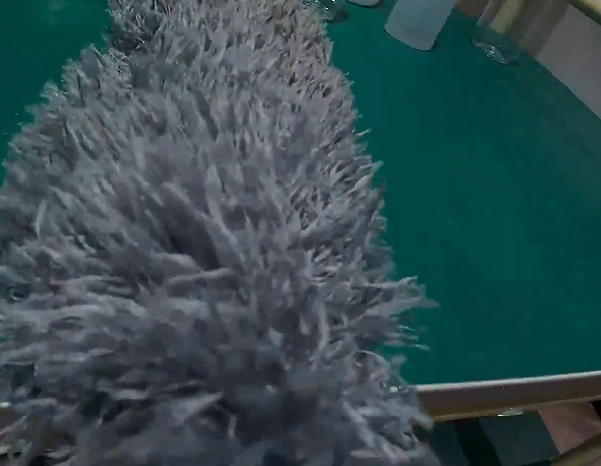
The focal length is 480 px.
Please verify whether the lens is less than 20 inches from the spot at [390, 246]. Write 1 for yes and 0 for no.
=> 1
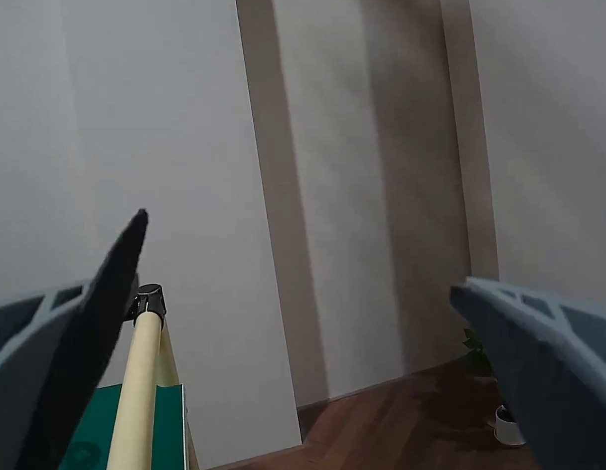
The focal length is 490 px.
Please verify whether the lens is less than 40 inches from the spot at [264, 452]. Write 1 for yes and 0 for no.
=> 0
